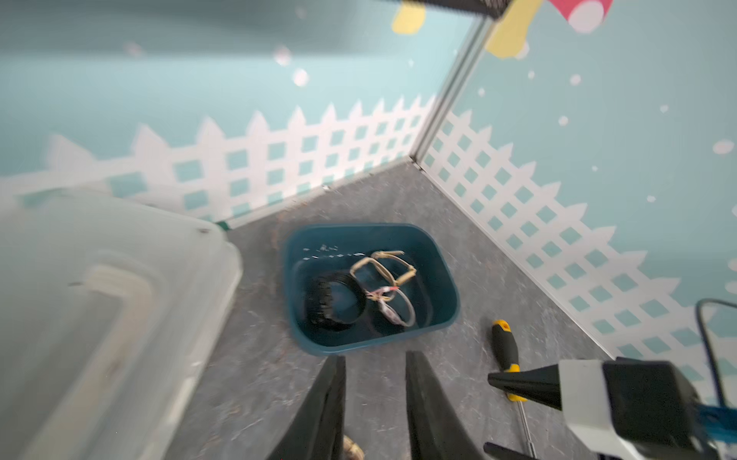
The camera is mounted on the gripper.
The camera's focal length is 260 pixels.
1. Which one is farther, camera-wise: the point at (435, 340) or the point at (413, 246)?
The point at (413, 246).
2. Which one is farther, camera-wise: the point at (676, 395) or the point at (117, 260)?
The point at (117, 260).
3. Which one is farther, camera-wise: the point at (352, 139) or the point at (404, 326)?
The point at (352, 139).
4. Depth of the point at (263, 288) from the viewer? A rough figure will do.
About 361mm.
